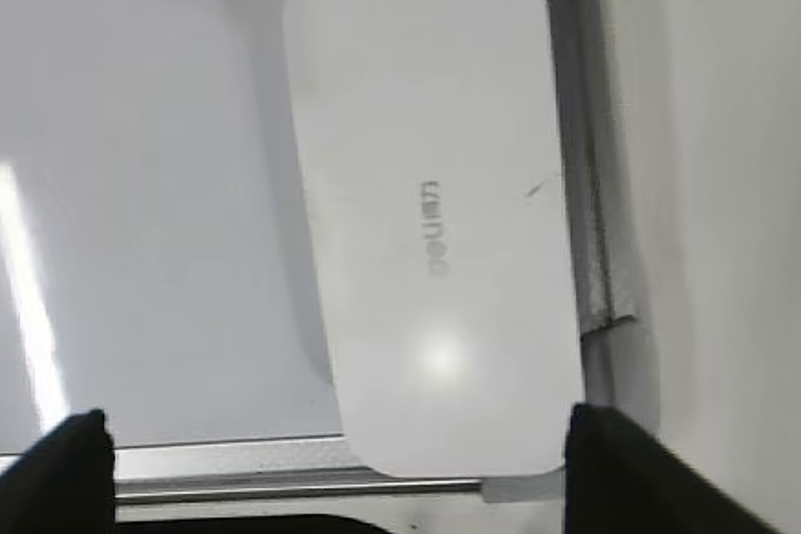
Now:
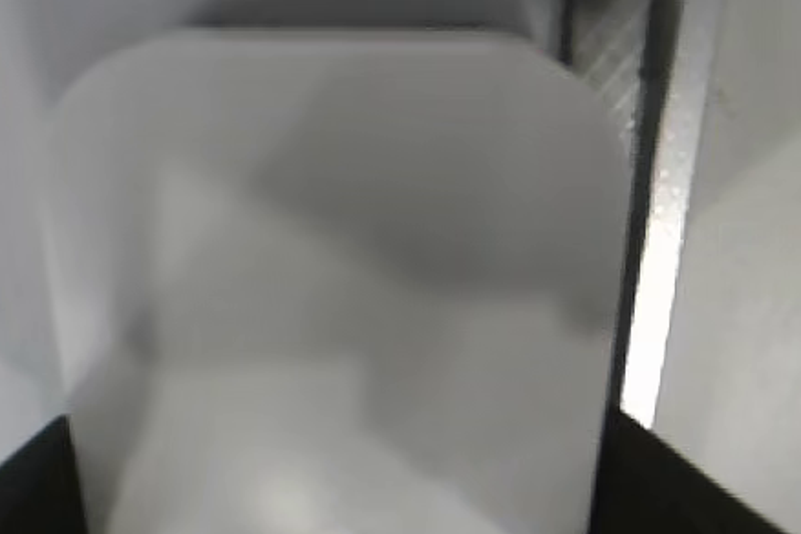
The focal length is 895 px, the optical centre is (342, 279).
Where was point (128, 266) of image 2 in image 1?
[321, 53]
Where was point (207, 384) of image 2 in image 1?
[359, 107]
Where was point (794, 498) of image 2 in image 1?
[756, 260]
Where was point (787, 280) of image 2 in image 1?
[703, 96]
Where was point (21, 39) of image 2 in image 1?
[266, 3]
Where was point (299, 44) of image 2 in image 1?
out of view
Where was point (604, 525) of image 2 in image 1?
on the gripper
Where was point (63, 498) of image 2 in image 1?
on the gripper
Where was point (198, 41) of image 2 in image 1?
out of view
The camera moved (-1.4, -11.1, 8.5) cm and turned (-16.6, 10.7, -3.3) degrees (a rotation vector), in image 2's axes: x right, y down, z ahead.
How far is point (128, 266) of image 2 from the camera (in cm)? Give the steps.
Same point in image 1: (321, 53)
Lens distortion: small
Corrected for the turn = (321, 53) rotated by (16.6, -10.7, 3.3) degrees = (159, -270)
Shift in y = -270 - 266 = -536 px
Pixels from centre = -270 - 279 = -549 px
Depth = (focal length * move down - pixels from centre * move ahead) / shift = (895 * (-11.1) - (-549) * 8.5) / (-536) = (-9934.5 - (-4666.5)) / (-536) = -5268 / (-536) = 9.8 cm
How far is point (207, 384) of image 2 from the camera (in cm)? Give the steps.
Same point in image 1: (359, 107)
Lens distortion: small
Corrected for the turn = (359, 107) rotated by (16.6, -10.7, 3.3) degrees = (201, -195)
Shift in y = -195 - 384 = -579 px
Pixels from centre = -195 - 279 = -474 px
Depth = (focal length * move down - pixels from centre * move ahead) / shift = (895 * (-11.1) - (-474) * 8.5) / (-579) = (-9934.5 - (-4029)) / (-579) = -5905.5 / (-579) = 10.2 cm
